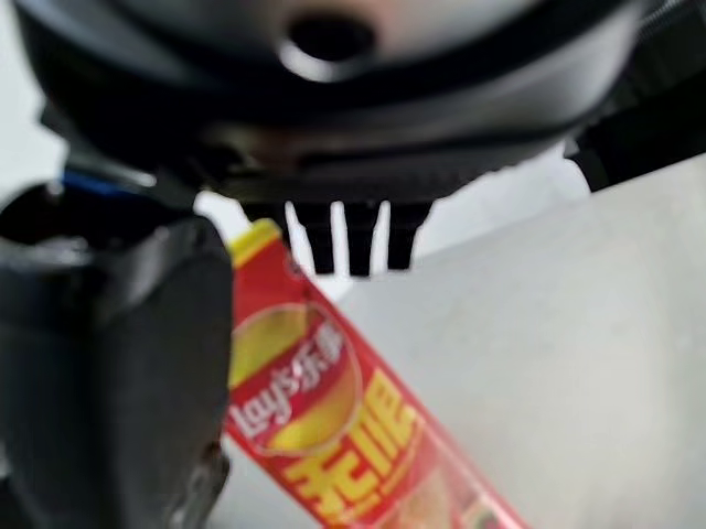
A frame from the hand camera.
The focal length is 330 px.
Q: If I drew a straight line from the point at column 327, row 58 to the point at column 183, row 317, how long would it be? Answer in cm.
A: 5 cm
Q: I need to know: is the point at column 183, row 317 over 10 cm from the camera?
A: no
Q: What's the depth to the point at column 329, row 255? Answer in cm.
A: 14 cm
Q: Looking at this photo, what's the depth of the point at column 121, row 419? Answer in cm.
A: 6 cm
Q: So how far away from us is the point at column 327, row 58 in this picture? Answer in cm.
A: 5 cm
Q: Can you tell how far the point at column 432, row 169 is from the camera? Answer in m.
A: 0.07 m
